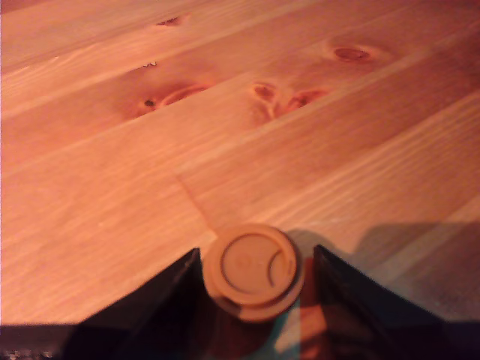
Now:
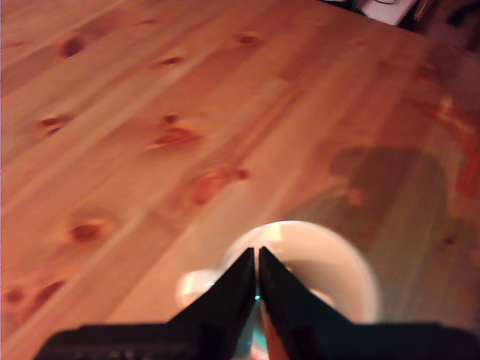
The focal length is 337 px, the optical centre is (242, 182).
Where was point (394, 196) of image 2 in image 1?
out of view
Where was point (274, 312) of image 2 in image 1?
on the gripper
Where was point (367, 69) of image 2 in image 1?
out of view
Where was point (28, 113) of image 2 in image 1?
out of view
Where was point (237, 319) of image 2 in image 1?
on the gripper
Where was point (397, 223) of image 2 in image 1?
out of view
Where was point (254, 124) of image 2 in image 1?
out of view
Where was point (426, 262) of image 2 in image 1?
out of view
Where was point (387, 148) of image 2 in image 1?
out of view
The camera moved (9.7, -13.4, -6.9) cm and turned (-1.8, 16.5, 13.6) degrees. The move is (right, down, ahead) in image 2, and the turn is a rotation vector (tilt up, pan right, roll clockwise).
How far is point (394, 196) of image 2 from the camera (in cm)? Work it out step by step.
Same point in image 1: out of view, so can't triangulate
Depth by eye ≈ 32.5 cm
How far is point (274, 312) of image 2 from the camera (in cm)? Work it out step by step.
Same point in image 1: it moves with the camera, so can't triangulate
Depth by eye ≈ 8.9 cm
